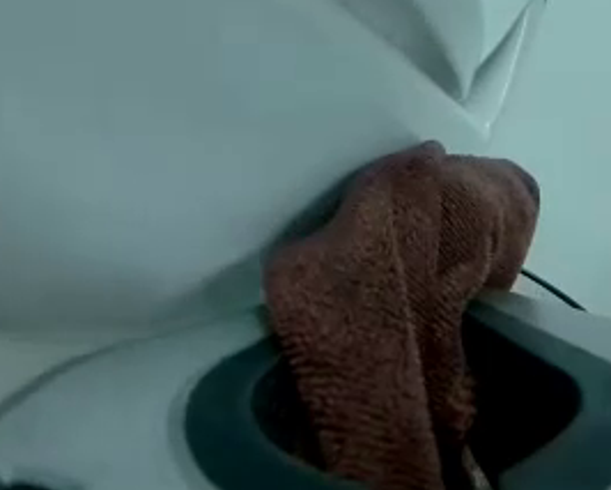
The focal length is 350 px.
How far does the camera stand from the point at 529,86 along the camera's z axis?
1.839ft

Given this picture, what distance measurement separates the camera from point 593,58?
47.5 centimetres

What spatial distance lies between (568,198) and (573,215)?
3.7 cm

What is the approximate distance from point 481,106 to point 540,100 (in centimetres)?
41.9

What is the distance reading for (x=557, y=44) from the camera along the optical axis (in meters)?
0.503

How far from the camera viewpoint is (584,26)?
460 mm

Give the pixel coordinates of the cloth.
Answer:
(403, 300)

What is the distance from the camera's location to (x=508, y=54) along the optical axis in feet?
0.938

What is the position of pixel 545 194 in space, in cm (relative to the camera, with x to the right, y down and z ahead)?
(49.2, -7.5, 61.3)

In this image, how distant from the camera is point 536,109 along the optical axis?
0.569m

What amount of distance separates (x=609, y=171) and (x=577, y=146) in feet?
0.299

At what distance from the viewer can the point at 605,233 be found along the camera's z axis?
0.575m

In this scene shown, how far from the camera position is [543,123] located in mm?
571

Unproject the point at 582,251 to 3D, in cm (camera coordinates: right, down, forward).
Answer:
(57.0, 5.8, 61.0)
